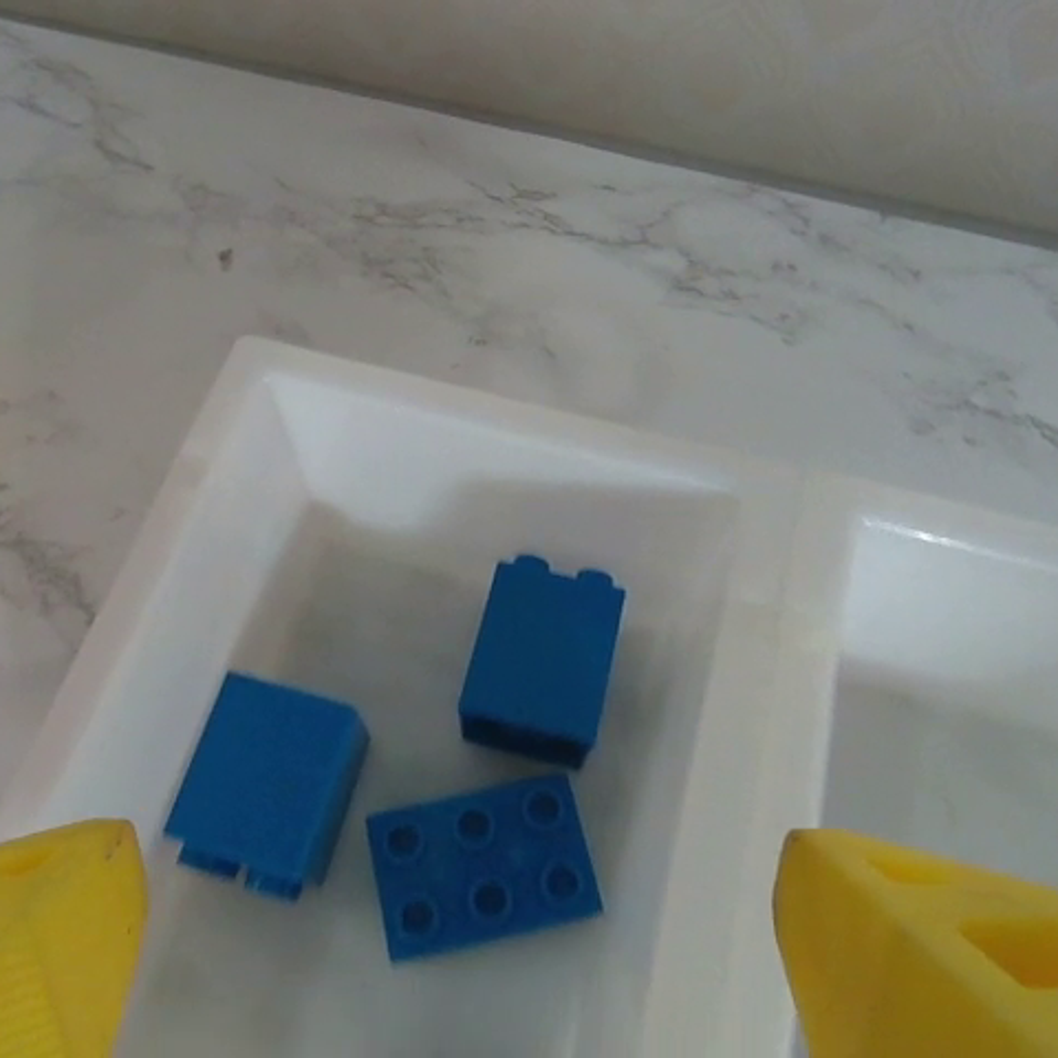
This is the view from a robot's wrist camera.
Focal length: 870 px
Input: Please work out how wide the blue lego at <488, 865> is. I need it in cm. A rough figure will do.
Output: 3 cm
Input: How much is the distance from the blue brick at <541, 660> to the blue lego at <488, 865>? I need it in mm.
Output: 46 mm
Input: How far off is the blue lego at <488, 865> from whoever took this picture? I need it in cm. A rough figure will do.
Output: 19 cm
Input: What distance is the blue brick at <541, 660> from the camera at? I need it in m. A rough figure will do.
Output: 0.20 m
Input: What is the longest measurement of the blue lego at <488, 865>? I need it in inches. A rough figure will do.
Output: 2 in
